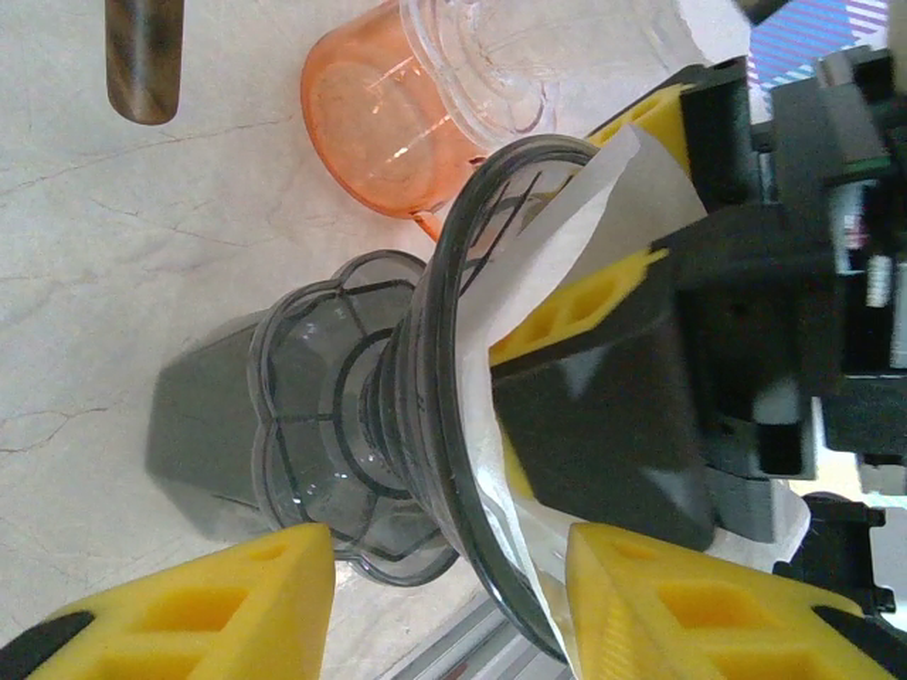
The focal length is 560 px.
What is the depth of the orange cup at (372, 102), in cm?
26.4
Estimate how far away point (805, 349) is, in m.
0.079
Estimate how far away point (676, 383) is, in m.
0.086
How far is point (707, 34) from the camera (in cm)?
17.0
